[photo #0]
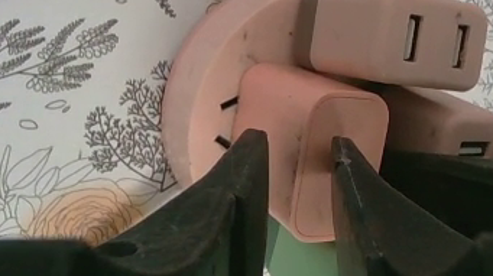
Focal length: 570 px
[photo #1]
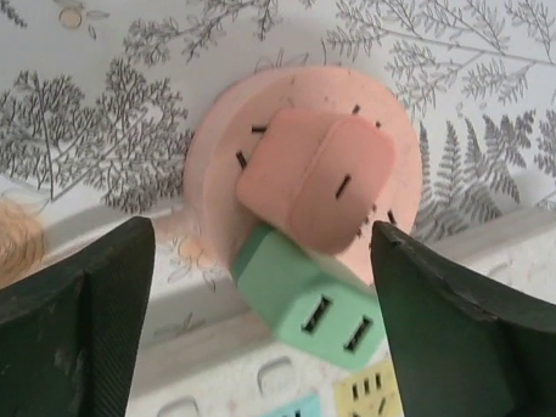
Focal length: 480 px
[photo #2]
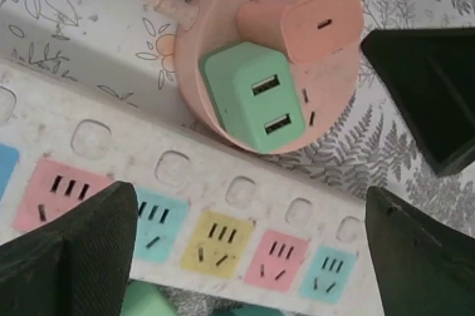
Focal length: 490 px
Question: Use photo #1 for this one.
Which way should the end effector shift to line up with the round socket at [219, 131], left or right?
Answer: left

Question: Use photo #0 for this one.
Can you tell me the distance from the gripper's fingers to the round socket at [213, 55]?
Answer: 4.9 centimetres

